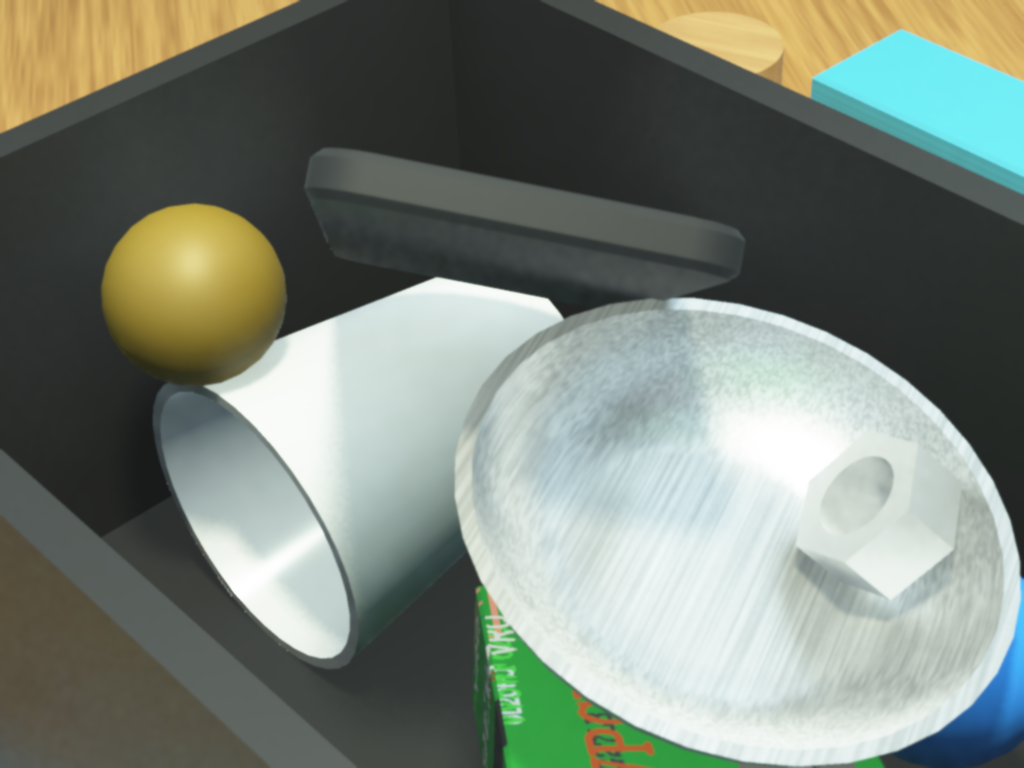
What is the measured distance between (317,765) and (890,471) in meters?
0.128

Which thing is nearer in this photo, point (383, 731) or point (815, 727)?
point (815, 727)

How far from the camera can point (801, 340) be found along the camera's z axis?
0.362 meters

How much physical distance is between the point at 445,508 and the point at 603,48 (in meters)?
0.118

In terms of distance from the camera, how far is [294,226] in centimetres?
47.8

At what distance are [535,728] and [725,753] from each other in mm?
66

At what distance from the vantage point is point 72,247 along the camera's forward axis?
0.431 metres

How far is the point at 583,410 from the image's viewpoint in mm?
354

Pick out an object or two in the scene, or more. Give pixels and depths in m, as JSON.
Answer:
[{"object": "nut", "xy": [899, 526], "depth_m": 0.325}, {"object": "phone", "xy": [512, 232], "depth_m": 0.281}]

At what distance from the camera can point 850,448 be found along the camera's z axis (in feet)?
1.132

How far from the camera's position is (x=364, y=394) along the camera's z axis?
0.410 m

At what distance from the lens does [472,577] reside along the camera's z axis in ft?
1.519

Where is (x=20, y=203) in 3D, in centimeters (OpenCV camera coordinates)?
(-11.1, -4.1, 41.5)

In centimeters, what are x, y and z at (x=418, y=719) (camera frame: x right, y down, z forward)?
(-2.2, 7.8, 42.8)

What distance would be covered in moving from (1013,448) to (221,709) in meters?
0.199

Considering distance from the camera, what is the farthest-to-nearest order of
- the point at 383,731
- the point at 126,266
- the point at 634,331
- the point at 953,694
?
the point at 383,731 > the point at 126,266 > the point at 634,331 > the point at 953,694

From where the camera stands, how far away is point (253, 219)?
46.7 cm
